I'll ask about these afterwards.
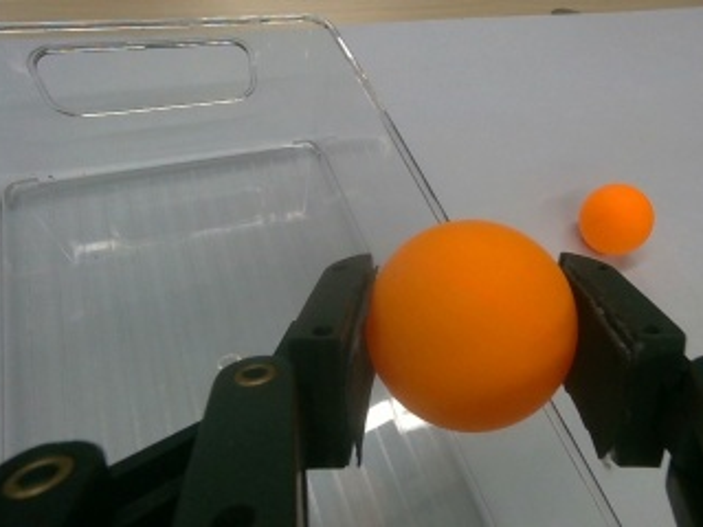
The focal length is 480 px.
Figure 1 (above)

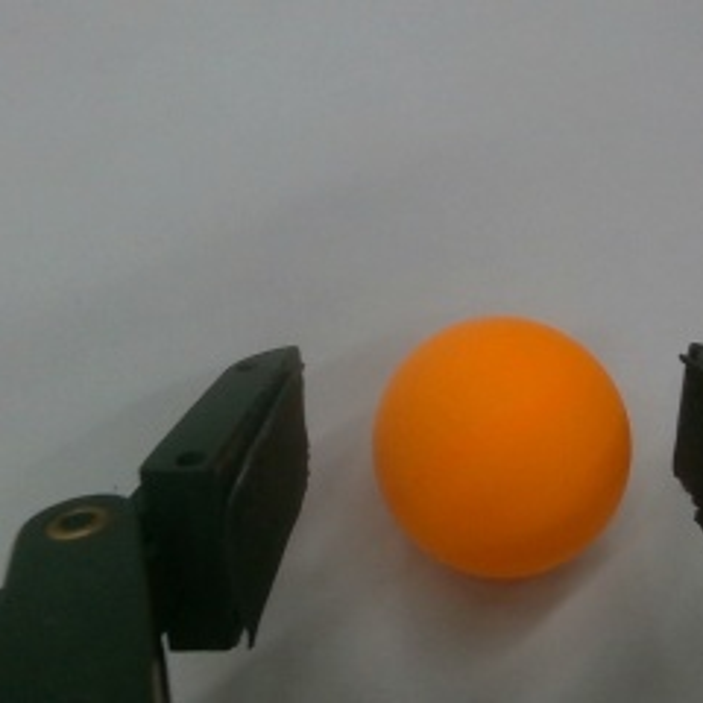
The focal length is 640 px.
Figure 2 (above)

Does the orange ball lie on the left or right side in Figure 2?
right
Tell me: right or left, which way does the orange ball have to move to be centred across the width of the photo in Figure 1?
left
